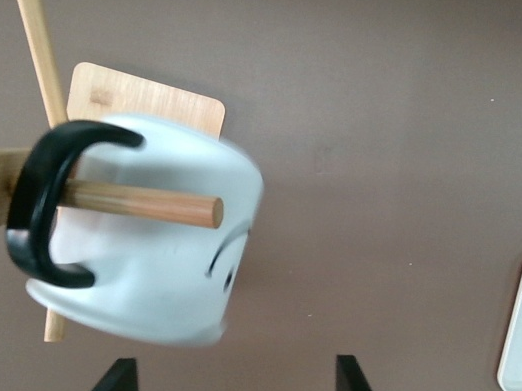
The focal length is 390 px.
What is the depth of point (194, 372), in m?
0.489
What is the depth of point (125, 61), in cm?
40.8
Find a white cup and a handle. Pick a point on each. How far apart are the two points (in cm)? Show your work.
White cup: at (165, 274), depth ≈ 14.5 cm
Handle: at (50, 163), depth ≈ 11.5 cm
Gap across the image ≈ 4.6 cm
Depth gap = 14.5 - 11.5 = 3.0 cm
Straight-line distance = sqrt(gap across the image^2 + depth gap^2) = sqrt(4.6^2 + 3.0^2) = 5.5 cm
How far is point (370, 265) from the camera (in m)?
0.487
